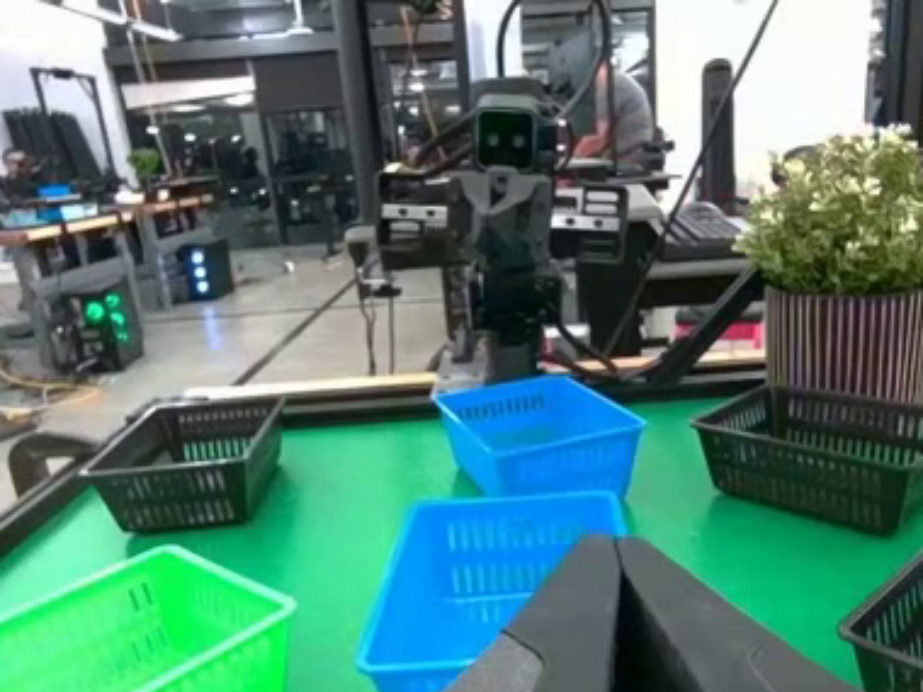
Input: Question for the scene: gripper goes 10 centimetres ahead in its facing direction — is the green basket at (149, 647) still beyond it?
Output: yes
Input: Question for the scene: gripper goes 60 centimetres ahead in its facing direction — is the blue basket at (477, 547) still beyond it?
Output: no
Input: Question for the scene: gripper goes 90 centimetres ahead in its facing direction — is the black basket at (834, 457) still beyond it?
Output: no
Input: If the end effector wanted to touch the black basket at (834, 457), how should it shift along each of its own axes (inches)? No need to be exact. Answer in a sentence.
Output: Shift 7 inches to the right, 5 inches down and 14 inches forward.
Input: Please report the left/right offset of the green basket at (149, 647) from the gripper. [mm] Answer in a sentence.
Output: Laterally, the green basket at (149, 647) lies away from the gripper tips by 209 millimetres to the left.
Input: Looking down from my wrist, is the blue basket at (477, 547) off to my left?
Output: yes
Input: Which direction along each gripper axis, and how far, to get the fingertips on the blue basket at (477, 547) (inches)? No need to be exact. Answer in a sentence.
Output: Move the gripper 2 inches to the left, 6 inches down and 12 inches forward.
